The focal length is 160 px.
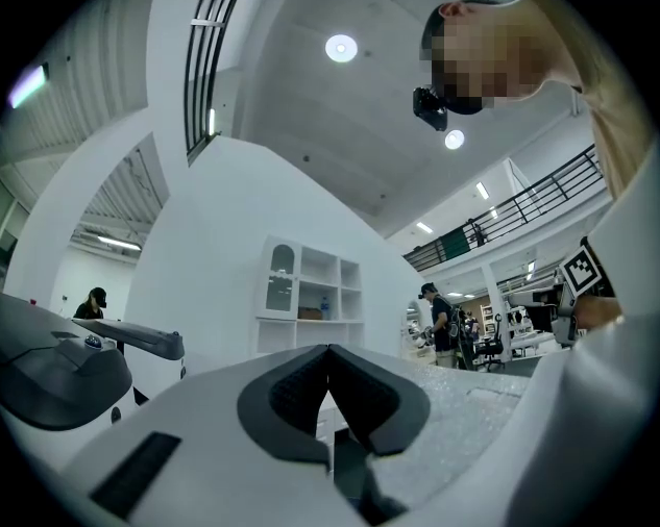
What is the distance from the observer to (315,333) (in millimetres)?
1463

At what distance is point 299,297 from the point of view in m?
1.445

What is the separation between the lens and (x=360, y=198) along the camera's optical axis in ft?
20.198

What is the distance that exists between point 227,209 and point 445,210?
771.5cm

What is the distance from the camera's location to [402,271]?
103.33 inches

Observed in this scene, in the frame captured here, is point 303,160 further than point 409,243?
No

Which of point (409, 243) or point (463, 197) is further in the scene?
point (409, 243)

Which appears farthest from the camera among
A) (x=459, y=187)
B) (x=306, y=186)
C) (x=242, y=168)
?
(x=459, y=187)

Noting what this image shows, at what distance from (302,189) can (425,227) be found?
6.846 metres

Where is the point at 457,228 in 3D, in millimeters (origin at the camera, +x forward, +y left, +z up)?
(4000, -3879, 1076)

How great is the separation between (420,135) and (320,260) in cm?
532.9

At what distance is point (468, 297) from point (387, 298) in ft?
22.446

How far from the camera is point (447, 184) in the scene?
14.050 ft

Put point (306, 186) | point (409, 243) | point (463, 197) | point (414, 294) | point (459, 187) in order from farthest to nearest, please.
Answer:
point (409, 243) → point (463, 197) → point (459, 187) → point (414, 294) → point (306, 186)

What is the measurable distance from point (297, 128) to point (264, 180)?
3.288 m

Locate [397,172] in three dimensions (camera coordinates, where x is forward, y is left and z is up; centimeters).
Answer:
(500.1, -245.3, 331.5)

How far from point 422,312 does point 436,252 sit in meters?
3.020

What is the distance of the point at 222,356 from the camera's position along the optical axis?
1.026 meters

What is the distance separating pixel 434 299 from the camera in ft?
5.782

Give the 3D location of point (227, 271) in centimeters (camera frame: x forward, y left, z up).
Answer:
(130.6, 94.3, -7.1)

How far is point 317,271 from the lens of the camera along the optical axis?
168.2 centimetres

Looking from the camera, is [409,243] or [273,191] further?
[409,243]

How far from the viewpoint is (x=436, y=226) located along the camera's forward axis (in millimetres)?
6762
